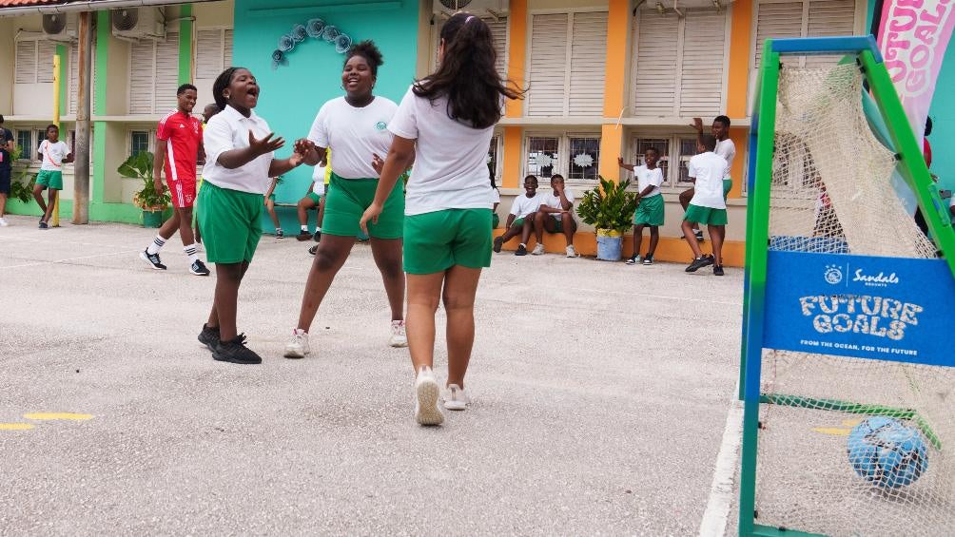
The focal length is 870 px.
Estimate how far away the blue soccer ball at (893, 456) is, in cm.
296.7
